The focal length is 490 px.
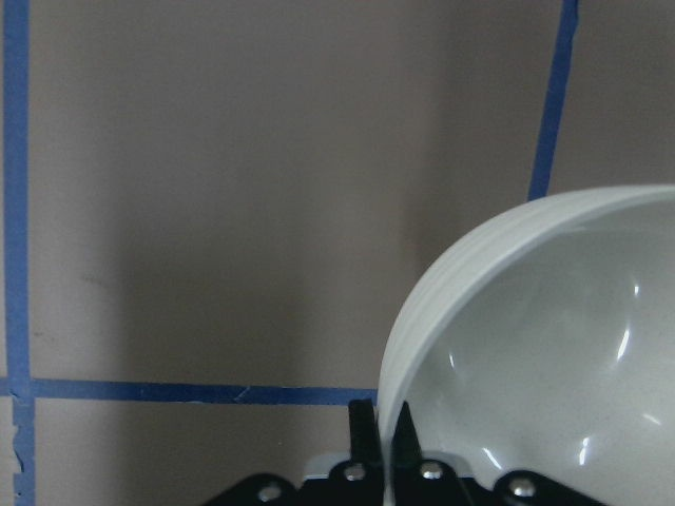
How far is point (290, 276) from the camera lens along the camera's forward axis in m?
0.230

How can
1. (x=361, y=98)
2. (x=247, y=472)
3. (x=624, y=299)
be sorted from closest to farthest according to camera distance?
1. (x=624, y=299)
2. (x=361, y=98)
3. (x=247, y=472)

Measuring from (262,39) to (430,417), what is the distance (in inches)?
6.76

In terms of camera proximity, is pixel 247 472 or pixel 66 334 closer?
pixel 66 334

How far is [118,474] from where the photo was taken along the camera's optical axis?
239mm

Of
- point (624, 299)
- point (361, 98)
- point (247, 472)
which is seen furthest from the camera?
point (247, 472)

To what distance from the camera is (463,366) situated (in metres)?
0.200

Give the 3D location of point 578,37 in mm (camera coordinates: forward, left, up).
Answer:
(224, -109, 100)

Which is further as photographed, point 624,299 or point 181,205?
point 181,205

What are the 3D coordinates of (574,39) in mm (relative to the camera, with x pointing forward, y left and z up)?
(224, -107, 99)

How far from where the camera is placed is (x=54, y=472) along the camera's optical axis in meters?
0.235

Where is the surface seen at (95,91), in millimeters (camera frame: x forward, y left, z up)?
(205, 103, 69)

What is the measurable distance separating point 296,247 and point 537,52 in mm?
142

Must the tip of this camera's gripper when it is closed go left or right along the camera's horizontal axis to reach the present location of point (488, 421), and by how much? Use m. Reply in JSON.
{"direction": "right", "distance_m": 0.048}

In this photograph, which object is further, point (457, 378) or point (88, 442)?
point (88, 442)

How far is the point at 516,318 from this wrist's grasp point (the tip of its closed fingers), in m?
0.078

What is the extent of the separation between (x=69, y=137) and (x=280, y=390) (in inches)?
5.84

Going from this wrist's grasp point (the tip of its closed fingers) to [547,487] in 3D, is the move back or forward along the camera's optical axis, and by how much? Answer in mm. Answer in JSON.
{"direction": "back", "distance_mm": 56}

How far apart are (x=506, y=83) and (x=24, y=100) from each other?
20.9 centimetres

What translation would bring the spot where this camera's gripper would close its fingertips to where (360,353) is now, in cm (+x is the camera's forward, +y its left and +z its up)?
(8.1, 0.3, 0.9)

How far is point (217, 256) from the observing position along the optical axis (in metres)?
0.224

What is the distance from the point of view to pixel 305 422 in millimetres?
245

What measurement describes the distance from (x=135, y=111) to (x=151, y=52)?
0.025 m

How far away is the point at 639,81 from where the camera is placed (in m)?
0.231

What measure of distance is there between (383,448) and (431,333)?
3.7cm

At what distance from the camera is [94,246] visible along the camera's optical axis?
0.712ft

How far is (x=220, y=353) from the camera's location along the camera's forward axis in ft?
0.766
